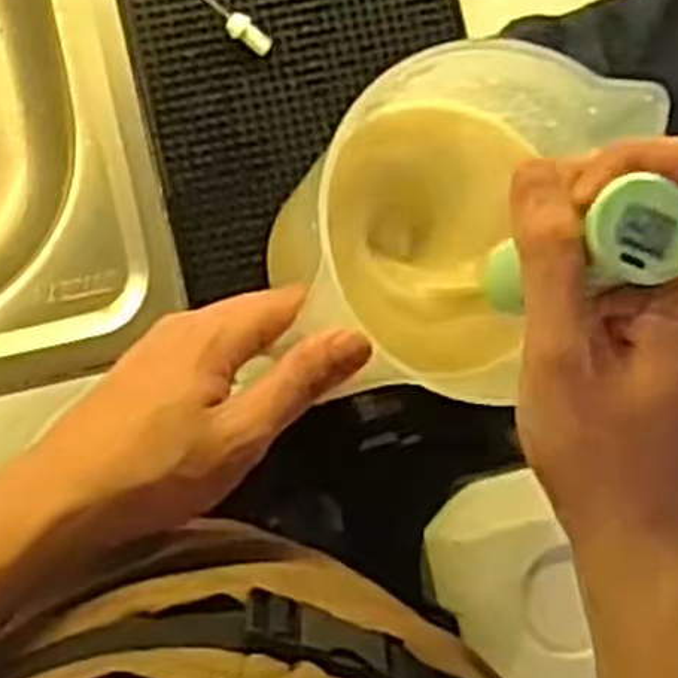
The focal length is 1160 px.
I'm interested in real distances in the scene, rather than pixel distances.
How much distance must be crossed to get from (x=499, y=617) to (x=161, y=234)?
11.72 inches

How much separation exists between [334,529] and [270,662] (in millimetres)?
1046

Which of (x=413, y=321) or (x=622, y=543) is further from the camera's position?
(x=413, y=321)

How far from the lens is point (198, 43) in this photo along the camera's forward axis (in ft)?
2.147

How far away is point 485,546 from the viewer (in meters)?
0.697

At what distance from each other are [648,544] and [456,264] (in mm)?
213

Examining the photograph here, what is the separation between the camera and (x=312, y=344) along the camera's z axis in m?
0.455

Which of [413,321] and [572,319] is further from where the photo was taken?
[413,321]

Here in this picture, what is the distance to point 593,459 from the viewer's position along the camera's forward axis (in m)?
0.391

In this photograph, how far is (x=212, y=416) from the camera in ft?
1.430

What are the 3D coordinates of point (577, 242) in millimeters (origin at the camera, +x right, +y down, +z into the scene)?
(78, -32, 391)

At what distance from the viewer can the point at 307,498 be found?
1404 millimetres

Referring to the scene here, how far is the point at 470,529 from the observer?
705 millimetres

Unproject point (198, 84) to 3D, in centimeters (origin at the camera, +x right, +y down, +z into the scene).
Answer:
(-8.1, -14.7, 65.6)

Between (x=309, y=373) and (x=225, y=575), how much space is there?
3.37 inches

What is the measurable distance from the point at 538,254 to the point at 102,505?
6.96 inches

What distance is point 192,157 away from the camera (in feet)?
2.157

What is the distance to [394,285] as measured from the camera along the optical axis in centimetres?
56.8

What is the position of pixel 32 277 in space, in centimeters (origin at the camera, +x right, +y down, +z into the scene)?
(-17.4, -3.5, 64.0)

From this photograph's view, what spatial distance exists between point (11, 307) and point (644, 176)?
38.0 cm
